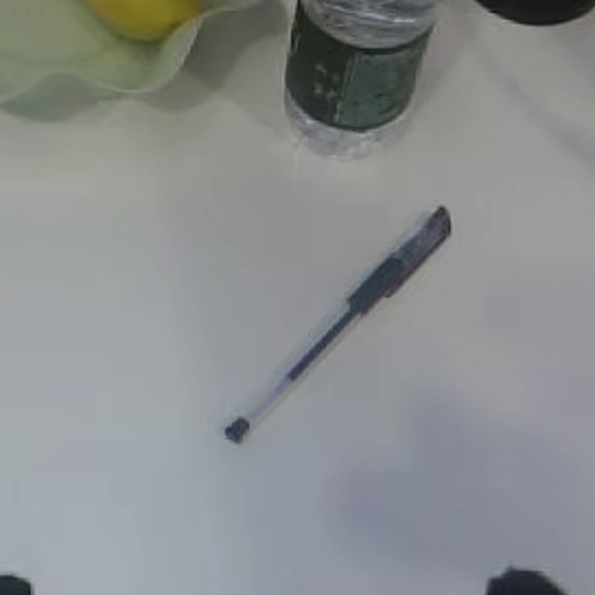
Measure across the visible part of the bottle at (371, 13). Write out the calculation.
Physical span: about 5.5 cm
Endpoints: (298, 1), (431, 23)
Apparent span = sqrt((431 - 298)^2 + (23 - 1)^2) = 135 px
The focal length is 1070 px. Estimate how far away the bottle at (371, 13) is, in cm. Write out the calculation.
Depth = focal length * physical span / apparent span = 1070 * 5.5 / 135 = 43.6 cm
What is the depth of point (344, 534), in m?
0.437
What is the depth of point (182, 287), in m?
0.478
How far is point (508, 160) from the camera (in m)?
0.518
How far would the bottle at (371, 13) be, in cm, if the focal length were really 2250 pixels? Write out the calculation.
Depth = focal length * physical span / apparent span = 2250 * 5.5 / 135 = 91.7 cm
